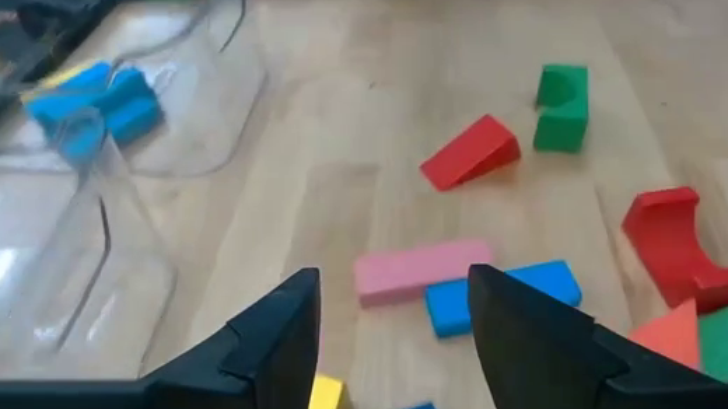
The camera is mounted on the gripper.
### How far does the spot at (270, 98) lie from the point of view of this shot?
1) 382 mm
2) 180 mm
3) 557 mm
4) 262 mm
1

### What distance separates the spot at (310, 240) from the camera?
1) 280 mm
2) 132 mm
1

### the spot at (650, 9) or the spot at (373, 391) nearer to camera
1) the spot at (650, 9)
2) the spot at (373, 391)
2

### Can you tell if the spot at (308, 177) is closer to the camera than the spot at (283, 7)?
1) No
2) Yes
2

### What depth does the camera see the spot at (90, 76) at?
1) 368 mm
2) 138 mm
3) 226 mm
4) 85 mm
1

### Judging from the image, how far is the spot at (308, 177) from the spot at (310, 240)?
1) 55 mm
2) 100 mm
1

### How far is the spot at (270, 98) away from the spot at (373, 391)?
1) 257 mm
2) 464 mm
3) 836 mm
1

